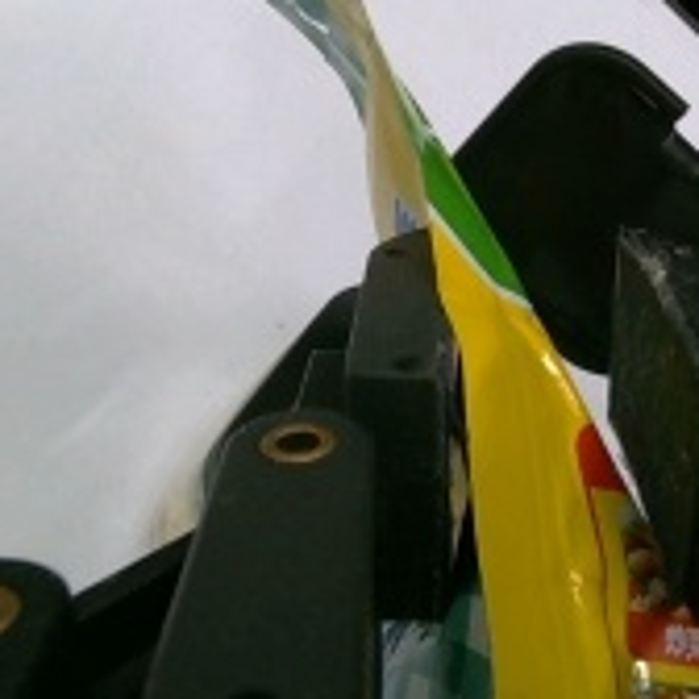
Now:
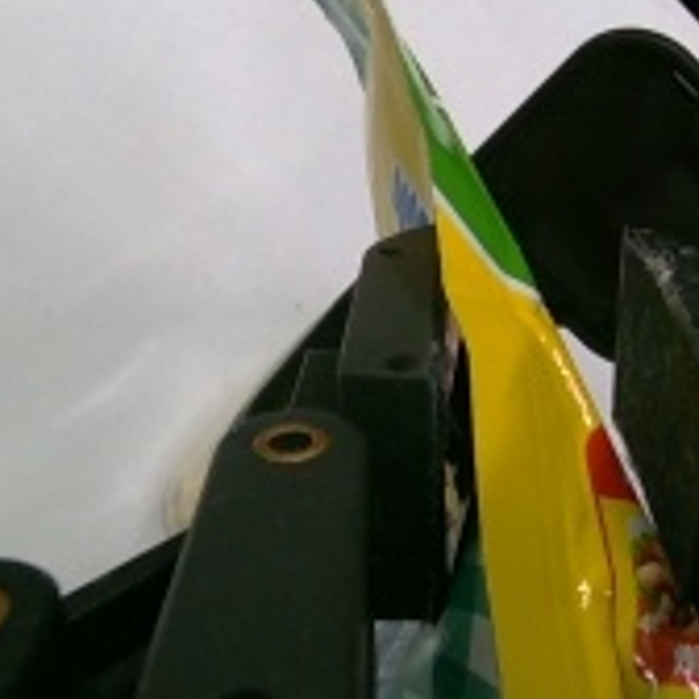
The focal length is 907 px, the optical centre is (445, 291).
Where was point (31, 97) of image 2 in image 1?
[5, 129]
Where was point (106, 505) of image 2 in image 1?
[93, 533]
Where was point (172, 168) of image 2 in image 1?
[150, 193]
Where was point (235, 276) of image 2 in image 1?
[216, 298]
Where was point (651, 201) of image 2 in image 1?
[616, 213]
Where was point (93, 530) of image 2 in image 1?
[82, 559]
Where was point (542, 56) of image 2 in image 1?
[521, 60]
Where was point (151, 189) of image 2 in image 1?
[129, 214]
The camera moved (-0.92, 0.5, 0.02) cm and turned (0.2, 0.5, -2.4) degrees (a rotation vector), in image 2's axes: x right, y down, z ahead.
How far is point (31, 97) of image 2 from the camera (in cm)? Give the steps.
Match in image 1: (5, 129)
Lens distortion: small
Corrected for the turn = (5, 129) rotated by (-0.2, -0.5, 2.4) degrees = (3, 113)
Disparity in x = 3 − 31 = -28 px
Pixels from centre = 3 − 445 = -442 px
Depth = (focal length × move right − pixels from centre × move ahead) ÷ disparity = (907 × (-0.92) − (-442) × 0.02) ÷ (-28) = (-834.44 − (-8.84)) ÷ (-28) = -825.6 ÷ (-28) = 29.5 cm
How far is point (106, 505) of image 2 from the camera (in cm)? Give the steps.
Match in image 1: (93, 533)
Lens distortion: small
Corrected for the turn = (93, 533) rotated by (-0.2, -0.5, 2.4) degrees = (74, 522)
Disparity in x = 74 − 106 = -32 px
Pixels from centre = 74 − 445 = -371 px
Depth = (focal length × move right − pixels from centre × move ahead) ÷ disparity = (907 × (-0.92) − (-371) × 0.02) ÷ (-32) = (-834.44 − (-7.42)) ÷ (-32) = -827.02 ÷ (-32) = 25.8 cm
